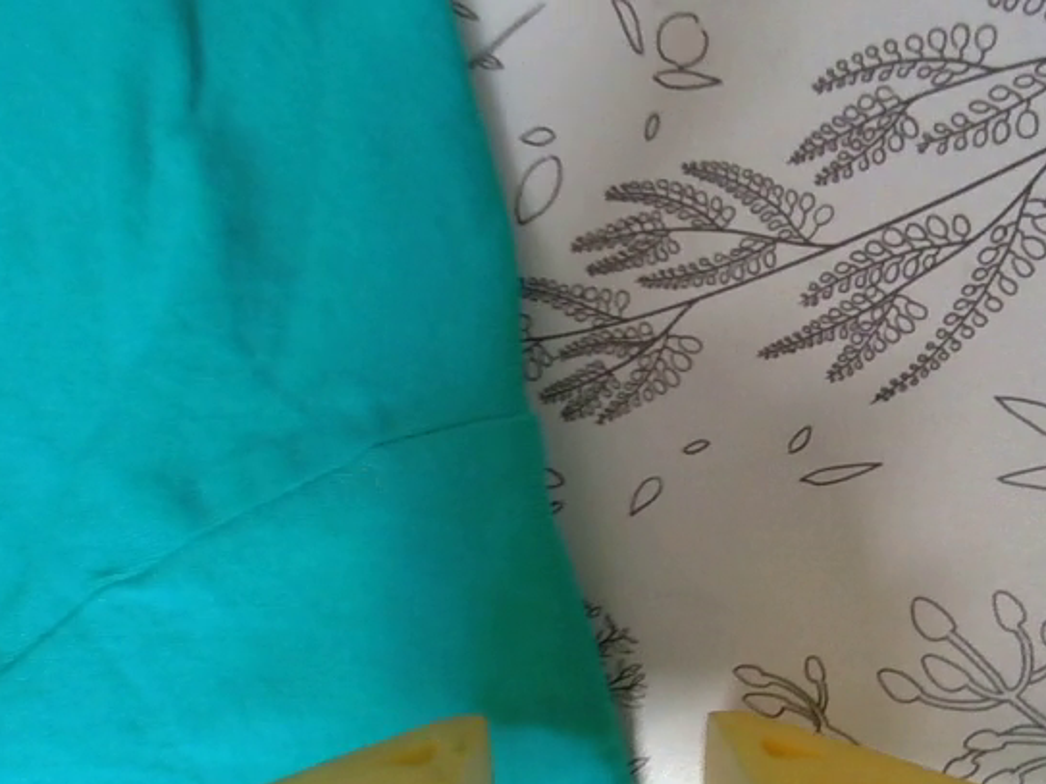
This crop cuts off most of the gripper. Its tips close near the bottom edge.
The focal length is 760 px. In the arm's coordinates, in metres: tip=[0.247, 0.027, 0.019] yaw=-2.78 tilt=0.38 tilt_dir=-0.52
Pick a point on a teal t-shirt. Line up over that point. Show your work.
Teal t-shirt: at (268, 549)
Where the gripper would land: (612, 716)
Offset right in the picture ≈ -0.048 m
Offset up in the picture ≈ 0.021 m
Picture right, in the arm's axes = (cos(yaw), sin(yaw)) = (cos(-2.78), sin(-2.78)) = (-0.935, -0.354)
Picture up, in the arm's axes = (-sin(yaw), cos(yaw)) = (0.354, -0.935)
Move = offset right × picture right + offset up × picture up = -0.048 × (-0.935, -0.354) + 0.021 × (0.354, -0.935) = (0.052, -0.003) m
New position = tip + move = (0.247, 0.027) + (0.052, -0.003) = (0.299, 0.024) m
Distance to move = √(0.052² + (-0.003)²) = 0.052 m
Already lined up (within 0.02 m)? 0.052 ≥ 0.02, so no
